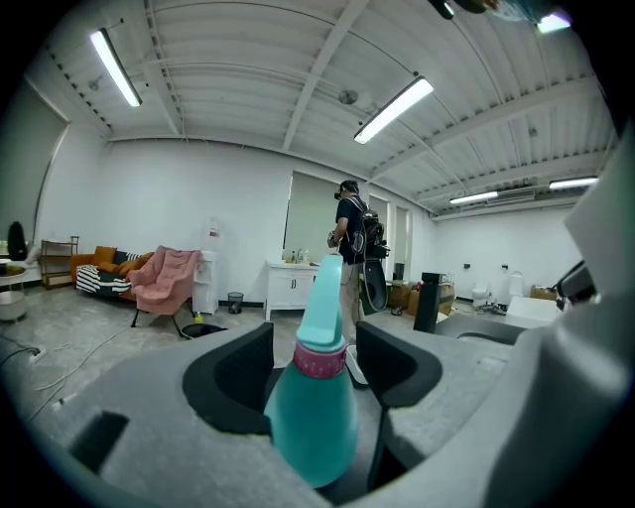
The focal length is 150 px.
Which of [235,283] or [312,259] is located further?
[312,259]

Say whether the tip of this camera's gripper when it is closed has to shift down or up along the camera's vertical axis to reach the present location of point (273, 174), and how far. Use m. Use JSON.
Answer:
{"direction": "up", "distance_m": 1.437}

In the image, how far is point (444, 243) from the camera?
4.00 metres

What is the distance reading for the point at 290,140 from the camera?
207.5 cm

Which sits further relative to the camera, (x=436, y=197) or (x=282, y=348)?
(x=436, y=197)

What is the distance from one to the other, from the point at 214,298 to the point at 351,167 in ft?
11.23

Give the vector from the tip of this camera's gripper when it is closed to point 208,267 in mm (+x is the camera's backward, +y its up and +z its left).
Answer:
(-1605, -164, 1436)

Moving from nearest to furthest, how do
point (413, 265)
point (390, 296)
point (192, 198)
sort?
point (192, 198), point (390, 296), point (413, 265)

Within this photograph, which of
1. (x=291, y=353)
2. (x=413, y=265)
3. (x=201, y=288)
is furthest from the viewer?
(x=413, y=265)

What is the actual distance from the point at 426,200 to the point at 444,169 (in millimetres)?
1504

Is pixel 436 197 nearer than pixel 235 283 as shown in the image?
No

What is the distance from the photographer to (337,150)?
249.7 cm

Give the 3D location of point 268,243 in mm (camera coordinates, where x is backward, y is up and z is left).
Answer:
(-2411, 122, 813)

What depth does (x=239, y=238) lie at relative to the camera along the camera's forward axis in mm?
2224

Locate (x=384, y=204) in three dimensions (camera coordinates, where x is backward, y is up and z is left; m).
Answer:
(-3.596, 1.193, -1.731)

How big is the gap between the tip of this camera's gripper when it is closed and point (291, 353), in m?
1.53

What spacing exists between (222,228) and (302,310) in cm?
181.9

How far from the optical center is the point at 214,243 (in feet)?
6.00

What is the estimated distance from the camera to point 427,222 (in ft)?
13.88

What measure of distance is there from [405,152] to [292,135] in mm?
1968

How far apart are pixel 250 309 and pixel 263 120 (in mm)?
3007

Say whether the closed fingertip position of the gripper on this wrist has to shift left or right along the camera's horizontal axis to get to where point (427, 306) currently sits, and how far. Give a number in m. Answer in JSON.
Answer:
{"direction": "right", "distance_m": 0.244}

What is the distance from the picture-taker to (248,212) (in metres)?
2.29

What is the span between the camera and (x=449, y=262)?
3.80m

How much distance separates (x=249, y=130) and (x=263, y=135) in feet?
0.85

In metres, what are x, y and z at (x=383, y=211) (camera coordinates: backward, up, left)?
(-3.562, 0.995, -1.675)

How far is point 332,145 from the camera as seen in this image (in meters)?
2.37
